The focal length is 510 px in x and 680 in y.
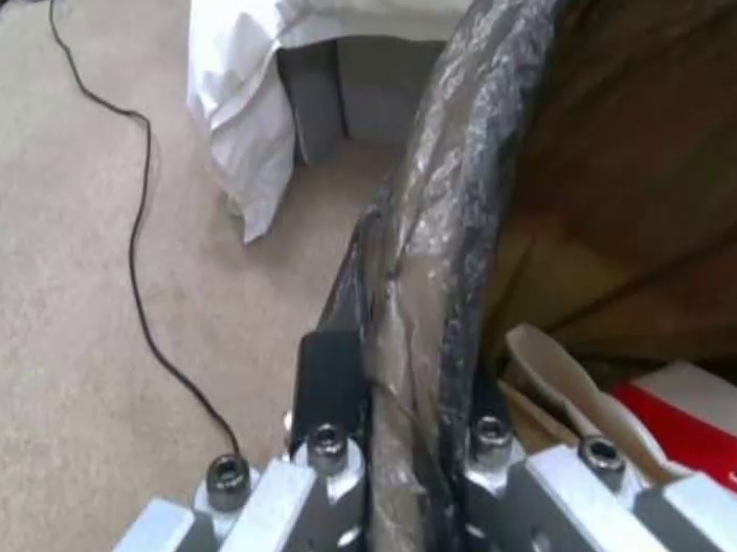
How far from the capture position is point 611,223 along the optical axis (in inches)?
8.59

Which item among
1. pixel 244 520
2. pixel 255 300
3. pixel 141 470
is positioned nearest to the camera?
pixel 244 520

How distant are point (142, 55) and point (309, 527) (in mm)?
1225

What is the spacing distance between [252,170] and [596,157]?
1.944ft

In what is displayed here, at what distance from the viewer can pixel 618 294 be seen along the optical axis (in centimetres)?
23.5

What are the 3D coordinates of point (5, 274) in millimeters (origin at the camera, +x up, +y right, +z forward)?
(2, -581, 780)

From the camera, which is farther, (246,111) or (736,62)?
(246,111)

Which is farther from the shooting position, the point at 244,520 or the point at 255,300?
the point at 255,300

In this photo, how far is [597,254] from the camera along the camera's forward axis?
8.97 inches

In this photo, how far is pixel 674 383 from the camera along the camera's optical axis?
9.12 inches

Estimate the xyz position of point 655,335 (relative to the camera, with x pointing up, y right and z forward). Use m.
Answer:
(-0.020, 0.129, 0.237)

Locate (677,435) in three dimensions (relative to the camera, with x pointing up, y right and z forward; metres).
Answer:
(-0.049, 0.127, 0.216)

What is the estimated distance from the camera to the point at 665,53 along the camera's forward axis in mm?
167

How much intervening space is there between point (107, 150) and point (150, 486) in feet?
1.87

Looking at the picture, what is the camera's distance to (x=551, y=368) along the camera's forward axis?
22.8cm

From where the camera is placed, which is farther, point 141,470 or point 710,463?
point 141,470

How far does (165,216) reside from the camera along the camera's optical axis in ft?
2.73

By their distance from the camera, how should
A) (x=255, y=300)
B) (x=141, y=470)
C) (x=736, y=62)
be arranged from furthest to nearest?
(x=255, y=300) → (x=141, y=470) → (x=736, y=62)

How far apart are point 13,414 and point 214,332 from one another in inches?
10.71

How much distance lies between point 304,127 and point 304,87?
50 millimetres

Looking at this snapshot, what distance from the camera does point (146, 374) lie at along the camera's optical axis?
662 mm

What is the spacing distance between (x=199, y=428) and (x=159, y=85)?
667 mm

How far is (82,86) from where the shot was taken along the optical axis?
108.2 centimetres
